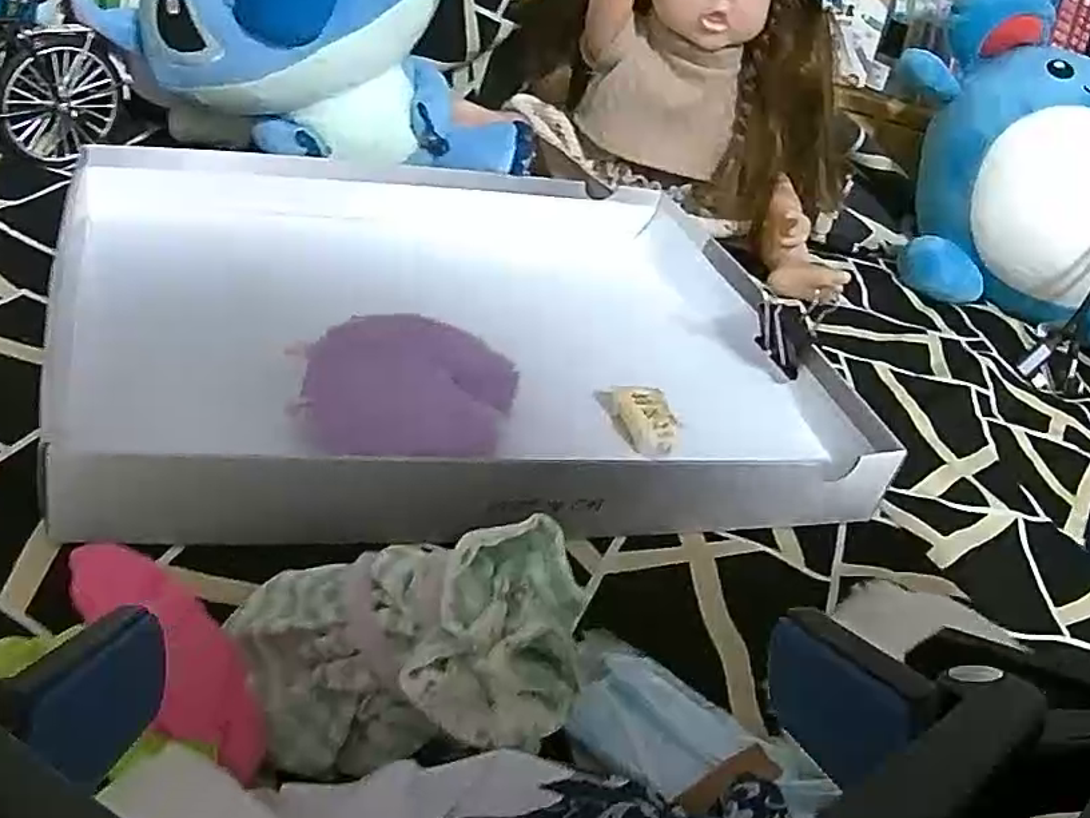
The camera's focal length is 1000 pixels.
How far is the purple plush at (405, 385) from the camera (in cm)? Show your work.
Real span ~ 7.1 cm
Edges: (302, 385), (516, 385)
Apparent span = 516 - 302 = 214 px
Distance = focal length * real span / apparent span = 1000 * 7.1 / 214 = 33.2 cm
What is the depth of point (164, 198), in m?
0.432
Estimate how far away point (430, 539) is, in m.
0.299
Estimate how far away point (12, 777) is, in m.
0.073
